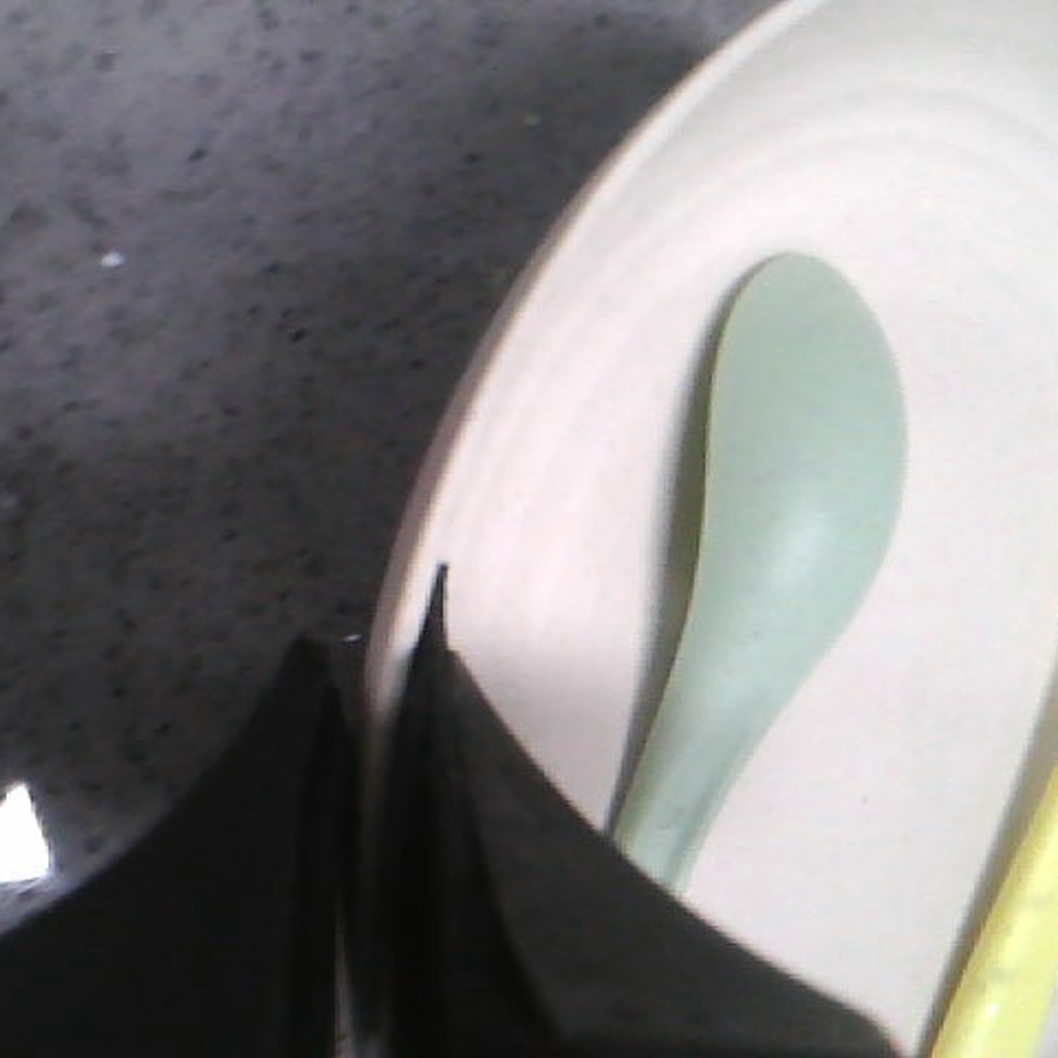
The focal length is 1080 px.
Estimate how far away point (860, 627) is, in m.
0.189
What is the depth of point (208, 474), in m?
0.186
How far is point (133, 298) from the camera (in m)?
0.181
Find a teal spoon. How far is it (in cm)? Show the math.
Location: (807, 430)
Endpoints: (732, 780), (839, 276)
Size in the image = √((839 - 732)² + (780 - 276)²) = 515 px
Real size ≈ 8.3 cm
Depth = focal length × real size / size in the image = 1080 × 8.3 / 515 = 17.4 cm
